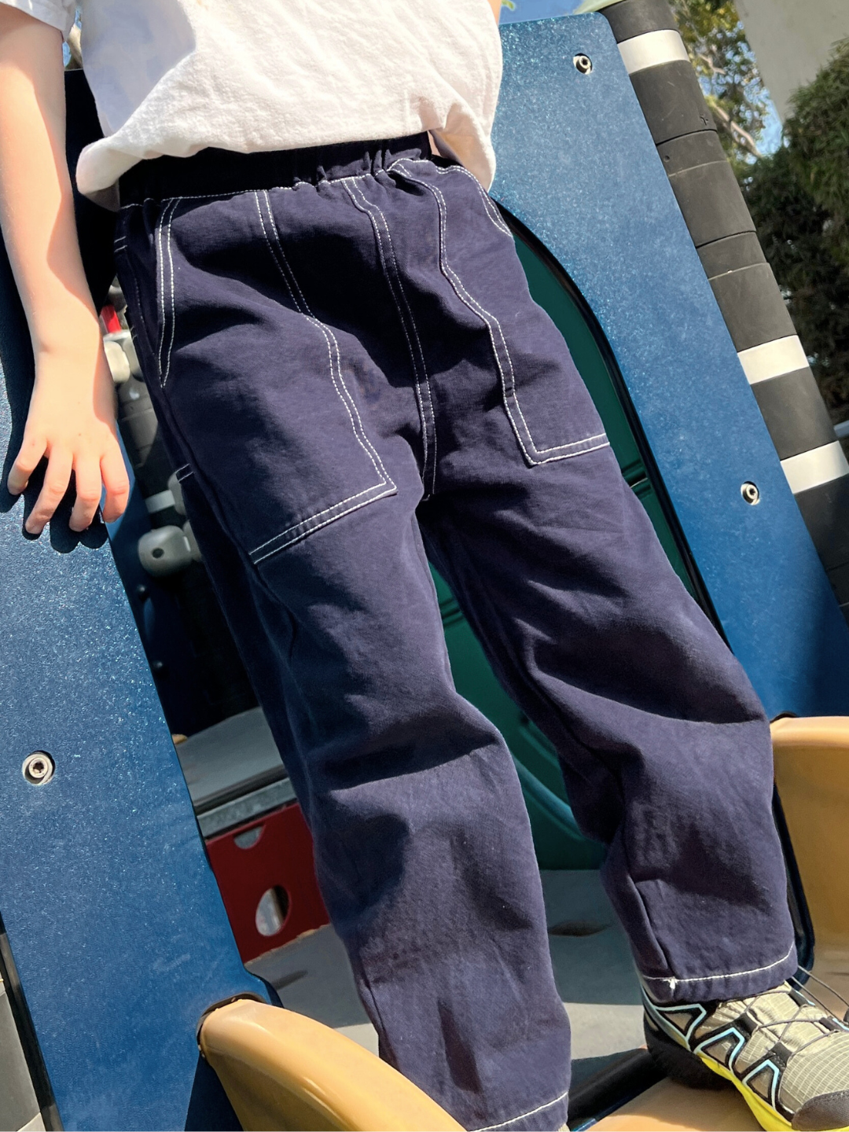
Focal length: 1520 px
[INFO] the pant leg @ column 594, row 625 width: 5.5 inches.
[INFO] the front pocket @ column 259, row 380 breadth: 5.2 inches.
[INFO] physically larger of the front pocket @ column 259, row 380, the pant leg @ column 594, row 625: The pant leg.
[INFO] dist the elasticated waistband @ column 262, row 167 to the pant leg @ column 594, row 625: 15.0 inches.
[INFO] depth of the front pocket @ column 259, row 380: 38.5 inches.
